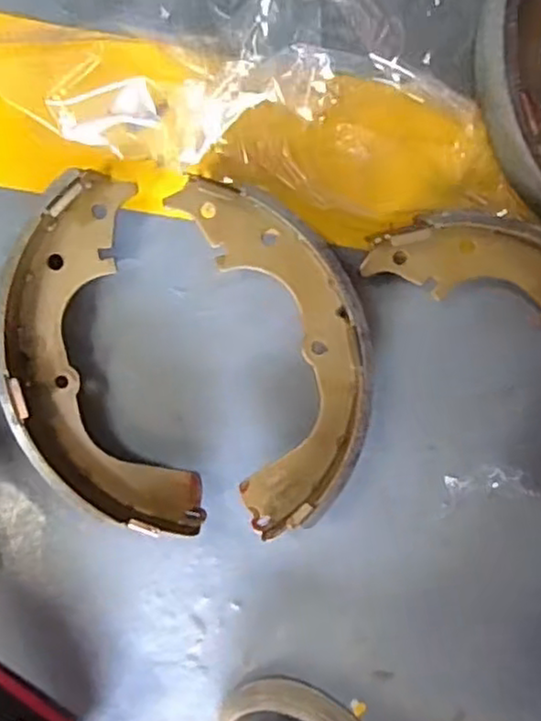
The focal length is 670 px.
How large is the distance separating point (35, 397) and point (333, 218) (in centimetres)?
22.6

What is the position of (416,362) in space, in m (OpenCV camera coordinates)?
(0.101, 0.001, 0.453)

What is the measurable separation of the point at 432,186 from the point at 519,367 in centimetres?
13.4

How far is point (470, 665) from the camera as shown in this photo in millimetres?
506

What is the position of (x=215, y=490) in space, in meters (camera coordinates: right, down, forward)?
(-0.039, 0.092, 0.477)

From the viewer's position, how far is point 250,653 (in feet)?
1.675

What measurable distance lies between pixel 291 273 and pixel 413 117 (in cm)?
12.7

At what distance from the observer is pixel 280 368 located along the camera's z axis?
1.495 feet

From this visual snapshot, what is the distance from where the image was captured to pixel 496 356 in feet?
1.462

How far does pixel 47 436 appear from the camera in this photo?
428 millimetres

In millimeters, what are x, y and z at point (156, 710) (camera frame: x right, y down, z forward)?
(-87, 268, 520)

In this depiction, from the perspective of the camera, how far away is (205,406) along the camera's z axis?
46.0cm

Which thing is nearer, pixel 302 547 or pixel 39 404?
pixel 39 404

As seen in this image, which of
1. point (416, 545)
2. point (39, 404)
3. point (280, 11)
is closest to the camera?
point (280, 11)

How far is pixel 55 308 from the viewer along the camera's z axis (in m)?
0.427

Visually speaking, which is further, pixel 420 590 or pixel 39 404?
pixel 420 590

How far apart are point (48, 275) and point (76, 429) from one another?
4.00 inches

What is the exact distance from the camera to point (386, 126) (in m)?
0.423

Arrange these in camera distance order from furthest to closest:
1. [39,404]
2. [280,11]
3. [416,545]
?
1. [416,545]
2. [39,404]
3. [280,11]

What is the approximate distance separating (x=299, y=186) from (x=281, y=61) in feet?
0.249

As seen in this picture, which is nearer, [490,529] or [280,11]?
[280,11]

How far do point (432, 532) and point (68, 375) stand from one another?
10.84 inches

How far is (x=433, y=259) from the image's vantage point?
0.419 metres
